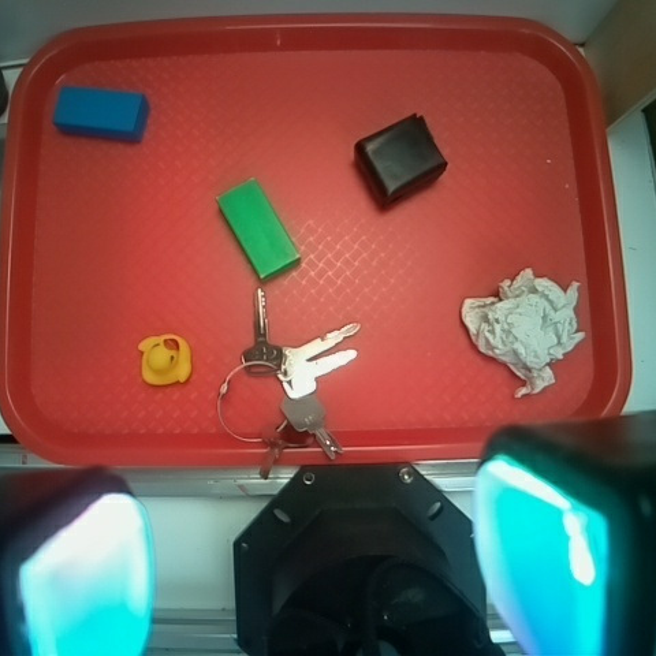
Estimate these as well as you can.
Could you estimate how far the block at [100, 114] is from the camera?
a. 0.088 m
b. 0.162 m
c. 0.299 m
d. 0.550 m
c. 0.299 m
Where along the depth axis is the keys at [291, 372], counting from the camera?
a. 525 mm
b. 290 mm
b. 290 mm
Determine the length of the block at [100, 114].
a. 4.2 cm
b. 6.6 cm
b. 6.6 cm
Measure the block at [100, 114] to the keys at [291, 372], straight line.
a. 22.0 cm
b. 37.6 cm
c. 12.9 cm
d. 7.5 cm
a. 22.0 cm
